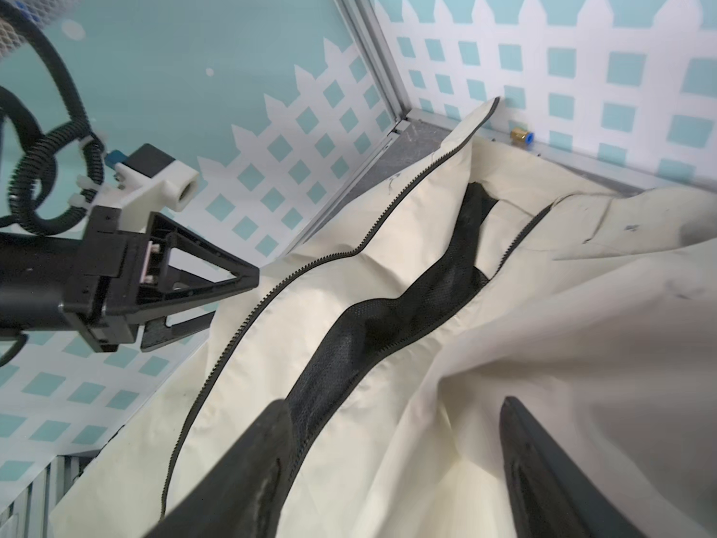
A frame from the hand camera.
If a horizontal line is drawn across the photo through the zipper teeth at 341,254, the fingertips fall below it.
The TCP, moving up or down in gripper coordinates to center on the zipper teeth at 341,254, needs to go 7.8 centimetres down.
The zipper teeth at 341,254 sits 25.8 centimetres from the gripper's fingertips.
